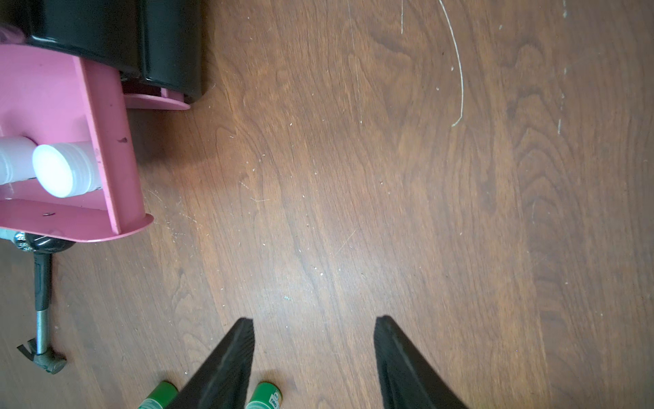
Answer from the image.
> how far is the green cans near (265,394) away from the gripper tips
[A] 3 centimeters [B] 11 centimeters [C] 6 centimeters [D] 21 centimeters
D
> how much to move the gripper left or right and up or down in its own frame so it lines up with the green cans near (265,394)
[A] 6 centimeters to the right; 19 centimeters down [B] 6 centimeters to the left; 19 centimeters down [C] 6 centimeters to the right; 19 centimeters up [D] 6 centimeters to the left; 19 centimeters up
B
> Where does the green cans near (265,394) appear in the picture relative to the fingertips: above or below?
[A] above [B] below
B
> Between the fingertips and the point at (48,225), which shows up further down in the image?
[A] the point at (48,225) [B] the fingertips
B
